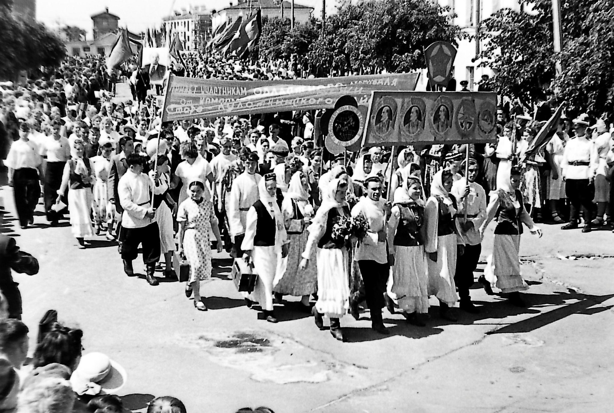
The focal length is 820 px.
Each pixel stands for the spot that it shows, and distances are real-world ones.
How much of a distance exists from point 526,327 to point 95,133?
855 centimetres

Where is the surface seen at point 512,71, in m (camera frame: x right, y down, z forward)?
(4.13, -2.72, 16.59)

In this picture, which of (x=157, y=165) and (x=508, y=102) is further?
(x=508, y=102)

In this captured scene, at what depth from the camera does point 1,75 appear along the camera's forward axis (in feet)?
35.9

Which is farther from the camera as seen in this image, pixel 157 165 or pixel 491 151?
pixel 491 151

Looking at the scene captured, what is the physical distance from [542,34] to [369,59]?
1210 cm

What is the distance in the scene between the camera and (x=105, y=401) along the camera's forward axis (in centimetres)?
404

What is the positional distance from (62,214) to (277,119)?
556 centimetres

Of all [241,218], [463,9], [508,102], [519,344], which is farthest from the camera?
[463,9]

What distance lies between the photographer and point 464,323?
867 cm

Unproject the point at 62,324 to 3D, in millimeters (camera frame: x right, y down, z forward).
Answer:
(-1579, 765, 5316)

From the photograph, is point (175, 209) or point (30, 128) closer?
point (175, 209)

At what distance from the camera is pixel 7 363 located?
382cm

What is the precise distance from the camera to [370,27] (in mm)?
27781

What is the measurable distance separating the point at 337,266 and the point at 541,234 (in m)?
2.62

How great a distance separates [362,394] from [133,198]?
4480 mm

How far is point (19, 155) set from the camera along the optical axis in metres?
13.7

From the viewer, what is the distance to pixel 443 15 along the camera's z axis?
31.5 metres

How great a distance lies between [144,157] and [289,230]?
2.30 meters

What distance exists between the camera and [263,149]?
13.0 meters

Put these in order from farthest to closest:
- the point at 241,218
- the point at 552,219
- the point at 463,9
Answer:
the point at 463,9
the point at 552,219
the point at 241,218

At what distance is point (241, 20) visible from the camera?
22984 millimetres

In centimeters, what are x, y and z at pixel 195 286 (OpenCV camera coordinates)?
(-125, 89, 921)
